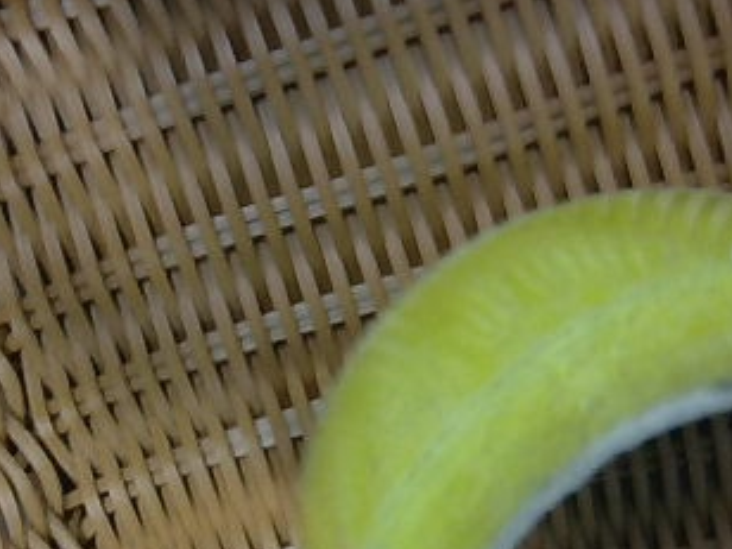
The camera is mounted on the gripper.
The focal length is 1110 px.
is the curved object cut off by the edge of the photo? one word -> Yes
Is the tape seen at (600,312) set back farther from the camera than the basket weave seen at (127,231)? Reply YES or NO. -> NO
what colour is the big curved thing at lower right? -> It's yellow-green, with a pale whitish inner edge.
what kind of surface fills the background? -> It's a woven wicker surface, like the inside of a basket.
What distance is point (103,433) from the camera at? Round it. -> That's 22 centimeters.
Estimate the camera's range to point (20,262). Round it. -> Depth: 21 centimeters.
